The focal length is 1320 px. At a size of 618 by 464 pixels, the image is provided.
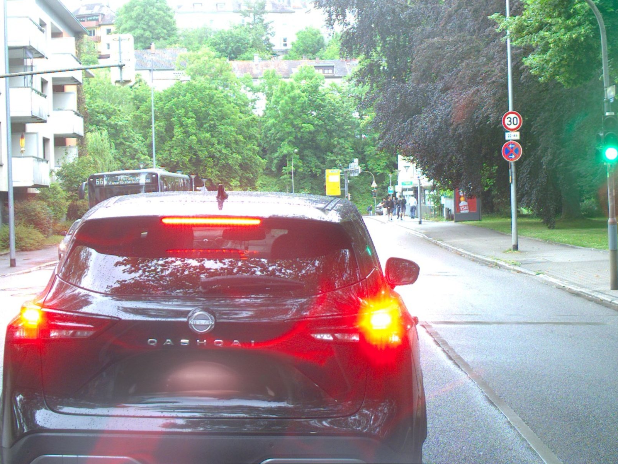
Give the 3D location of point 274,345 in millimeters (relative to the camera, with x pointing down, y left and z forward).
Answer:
(437, 133, 5142)

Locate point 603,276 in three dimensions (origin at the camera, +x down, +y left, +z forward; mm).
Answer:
(904, -6042, 27083)

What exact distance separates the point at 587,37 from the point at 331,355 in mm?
27593

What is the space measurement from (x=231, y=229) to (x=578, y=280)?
71.1 feet

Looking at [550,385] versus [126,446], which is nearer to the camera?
[126,446]

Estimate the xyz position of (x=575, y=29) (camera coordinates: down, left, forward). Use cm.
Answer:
(-481, -637, 3159)

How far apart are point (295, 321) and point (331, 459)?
21.6 inches

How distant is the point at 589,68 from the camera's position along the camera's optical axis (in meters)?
34.3

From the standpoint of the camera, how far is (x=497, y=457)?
8.33m

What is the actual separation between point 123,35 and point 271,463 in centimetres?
3142

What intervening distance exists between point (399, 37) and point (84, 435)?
59.2m

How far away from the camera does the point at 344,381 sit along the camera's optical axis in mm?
5206

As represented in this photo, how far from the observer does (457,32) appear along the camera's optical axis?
5700 centimetres

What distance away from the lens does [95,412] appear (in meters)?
5.10

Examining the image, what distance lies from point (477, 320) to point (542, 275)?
9871 millimetres

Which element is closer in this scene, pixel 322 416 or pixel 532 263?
pixel 322 416

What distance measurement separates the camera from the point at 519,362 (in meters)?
13.5

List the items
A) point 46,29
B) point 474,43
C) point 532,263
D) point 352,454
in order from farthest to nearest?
point 46,29 → point 474,43 → point 532,263 → point 352,454

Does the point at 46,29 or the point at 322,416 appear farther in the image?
the point at 46,29

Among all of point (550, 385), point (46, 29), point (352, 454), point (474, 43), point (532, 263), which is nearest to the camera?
point (352, 454)

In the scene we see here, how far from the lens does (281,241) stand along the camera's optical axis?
207 inches

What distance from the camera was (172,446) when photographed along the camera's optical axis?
5068mm

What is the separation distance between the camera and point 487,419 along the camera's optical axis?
974 cm
